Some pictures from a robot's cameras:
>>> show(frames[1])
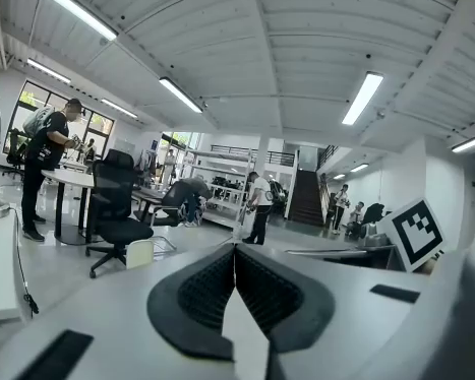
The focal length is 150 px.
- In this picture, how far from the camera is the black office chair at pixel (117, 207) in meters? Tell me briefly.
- 1.36 meters from the camera.
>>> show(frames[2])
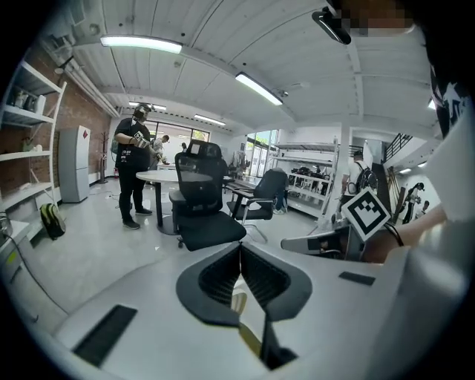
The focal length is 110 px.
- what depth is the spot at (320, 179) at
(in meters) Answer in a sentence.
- It's about 2.14 meters away.
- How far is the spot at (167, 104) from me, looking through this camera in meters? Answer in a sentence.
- It's 2.78 meters away.
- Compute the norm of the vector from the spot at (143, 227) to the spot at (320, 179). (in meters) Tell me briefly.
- Roughly 3.34 meters.
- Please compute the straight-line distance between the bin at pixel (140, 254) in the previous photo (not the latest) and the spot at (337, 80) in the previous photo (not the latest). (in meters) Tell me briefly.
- roughly 2.98 meters
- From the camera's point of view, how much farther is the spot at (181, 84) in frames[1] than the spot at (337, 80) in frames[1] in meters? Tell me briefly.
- Close to 0.80 meters.
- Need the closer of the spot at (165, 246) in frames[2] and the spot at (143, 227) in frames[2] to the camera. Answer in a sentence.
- The spot at (165, 246) in frames[2] is closer.
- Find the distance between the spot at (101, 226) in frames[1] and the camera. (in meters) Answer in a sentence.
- The camera is 1.03 meters from the spot at (101, 226) in frames[1].
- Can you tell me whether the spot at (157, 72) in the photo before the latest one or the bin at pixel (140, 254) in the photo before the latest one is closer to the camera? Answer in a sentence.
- The nearer one is the bin at pixel (140, 254) in the photo before the latest one.
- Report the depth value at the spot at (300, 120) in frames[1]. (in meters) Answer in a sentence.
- It's about 3.14 meters away.
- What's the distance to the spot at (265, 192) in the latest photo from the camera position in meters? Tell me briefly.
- Close to 1.40 meters.
